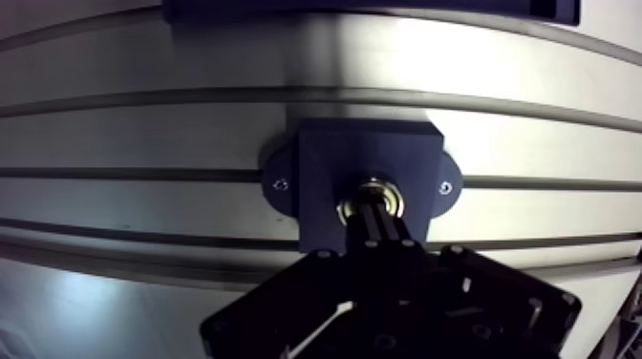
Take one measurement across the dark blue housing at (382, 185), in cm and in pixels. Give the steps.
Actual size ≈ 11.9 cm
Opposite edges: (261, 185), (461, 185)
Size in the image = 461 - 261 = 200 px
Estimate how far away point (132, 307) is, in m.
0.262
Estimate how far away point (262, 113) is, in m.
0.200
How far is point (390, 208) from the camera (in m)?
0.182
